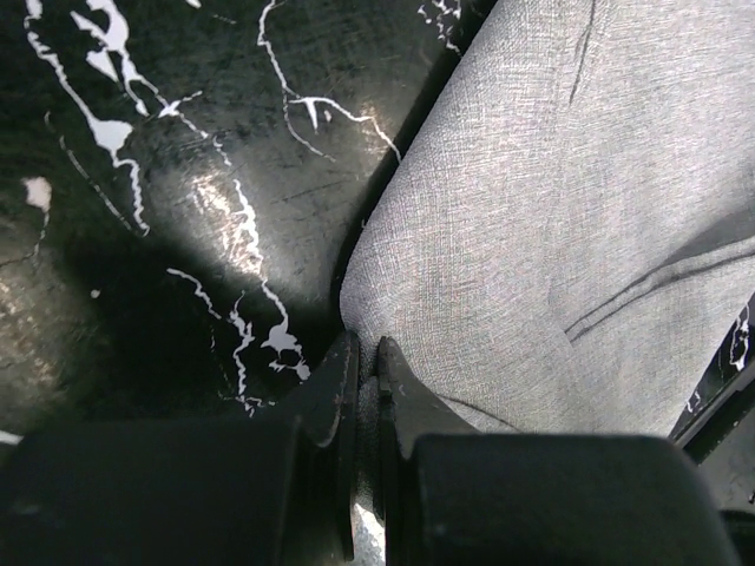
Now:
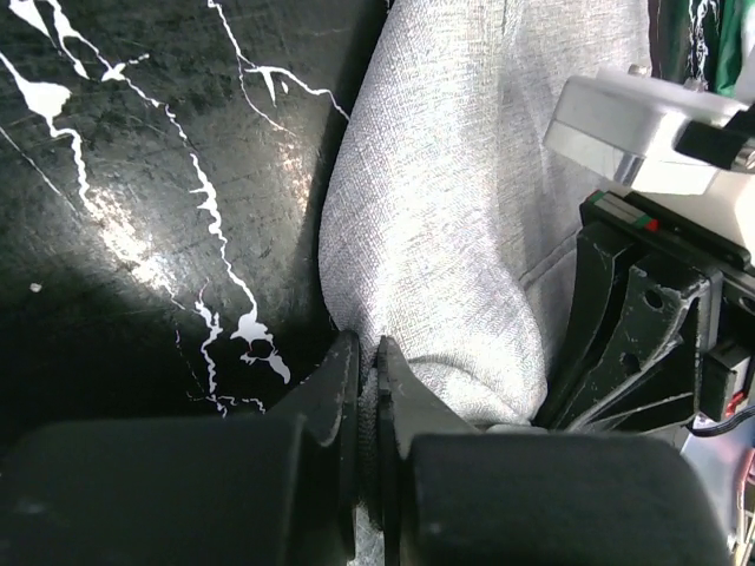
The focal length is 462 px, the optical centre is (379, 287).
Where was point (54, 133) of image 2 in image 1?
[117, 164]
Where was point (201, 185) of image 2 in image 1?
[241, 208]
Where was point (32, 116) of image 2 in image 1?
[100, 149]
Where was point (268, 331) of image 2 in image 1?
[297, 342]
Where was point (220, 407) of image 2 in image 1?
[247, 407]
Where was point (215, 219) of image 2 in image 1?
[253, 239]
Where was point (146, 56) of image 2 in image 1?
[199, 93]
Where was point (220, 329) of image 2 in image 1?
[251, 338]
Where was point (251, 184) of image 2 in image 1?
[289, 207]
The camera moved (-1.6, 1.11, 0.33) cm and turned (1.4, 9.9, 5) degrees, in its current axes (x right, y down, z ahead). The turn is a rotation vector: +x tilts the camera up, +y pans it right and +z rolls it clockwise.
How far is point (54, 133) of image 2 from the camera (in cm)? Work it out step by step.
Same point in image 1: (117, 164)
Lens distortion: small
With the camera's turn undone = (117, 164) rotated by (-1.4, -9.9, -5) degrees = (-10, 191)
Disparity in x = -10 - 54 = -64 px
Pixels from centre = -10 - 379 = -389 px
Depth = (focal length * move right - pixels from centre * move ahead) / disparity = (462 * (-1.6) - (-389) * 0.33) / (-64) = (-739.2 - (-128.37)) / (-64) = -610.83 / (-64) = 9.5 cm
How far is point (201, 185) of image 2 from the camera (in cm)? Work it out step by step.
Same point in image 1: (241, 208)
Lens distortion: small
With the camera's turn undone = (241, 208) rotated by (-1.4, -9.9, -5) degrees = (143, 231)
Disparity in x = 143 - 201 = -58 px
Pixels from centre = 143 - 379 = -236 px
Depth = (focal length * move right - pixels from centre * move ahead) / disparity = (462 * (-1.6) - (-236) * 0.33) / (-58) = (-739.2 - (-77.88)) / (-58) = -661.32 / (-58) = 11.4 cm
